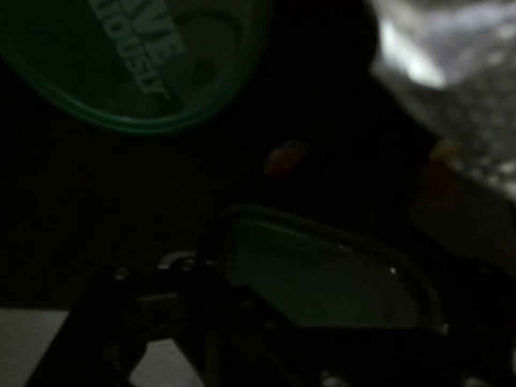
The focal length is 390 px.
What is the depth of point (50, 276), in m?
0.200
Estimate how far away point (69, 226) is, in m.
0.176
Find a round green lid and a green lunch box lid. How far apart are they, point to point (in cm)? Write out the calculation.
Round green lid: at (140, 70), depth ≈ 12.4 cm
Green lunch box lid: at (318, 276), depth ≈ 15.1 cm
Difference in the image plane ≈ 9.4 cm
Depth difference = 15.1 - 12.4 = 2.7 cm
Total distance = √(difference in the image plane² + depth difference²) = √(9.4² + 2.7²) = 9.8 cm
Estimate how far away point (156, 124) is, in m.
0.135
